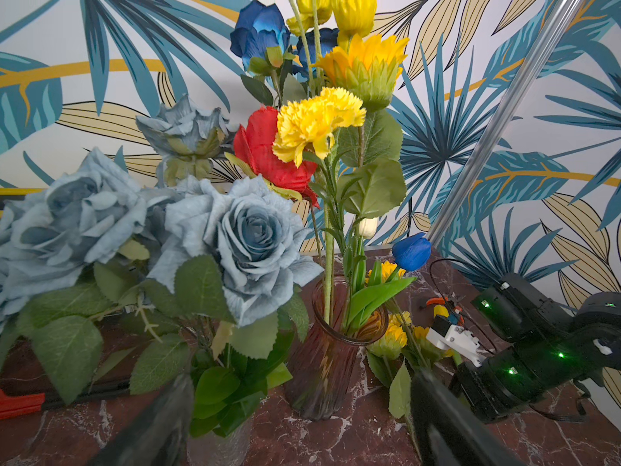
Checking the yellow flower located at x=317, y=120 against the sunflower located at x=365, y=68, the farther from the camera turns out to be the sunflower.
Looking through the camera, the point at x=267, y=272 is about 14.9 cm away.
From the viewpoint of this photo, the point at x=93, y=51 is 36.6 cm away.
